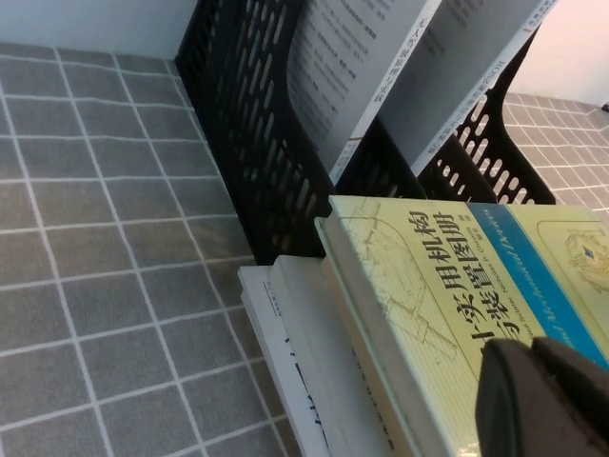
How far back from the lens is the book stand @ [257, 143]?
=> 456 mm.
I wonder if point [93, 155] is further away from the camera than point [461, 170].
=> No.
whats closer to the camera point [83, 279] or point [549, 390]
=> Point [549, 390].
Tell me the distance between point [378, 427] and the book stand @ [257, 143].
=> 238 mm.
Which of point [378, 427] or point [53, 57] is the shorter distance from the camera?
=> Point [378, 427].
